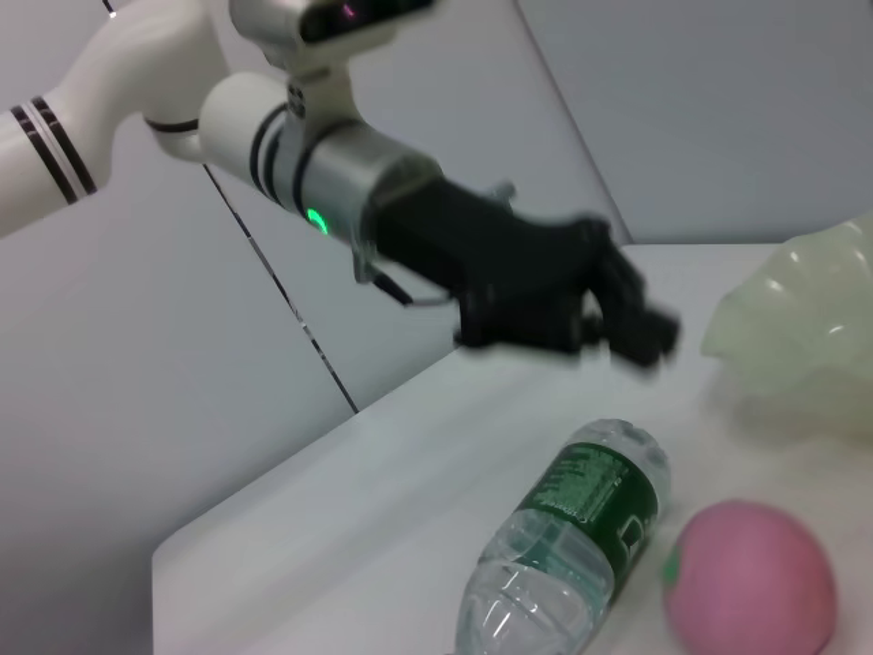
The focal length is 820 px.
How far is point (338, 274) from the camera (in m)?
0.872
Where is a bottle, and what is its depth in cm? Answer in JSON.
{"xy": [562, 556], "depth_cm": 37.3}
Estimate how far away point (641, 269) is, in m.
0.834
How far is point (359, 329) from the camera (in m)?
0.890
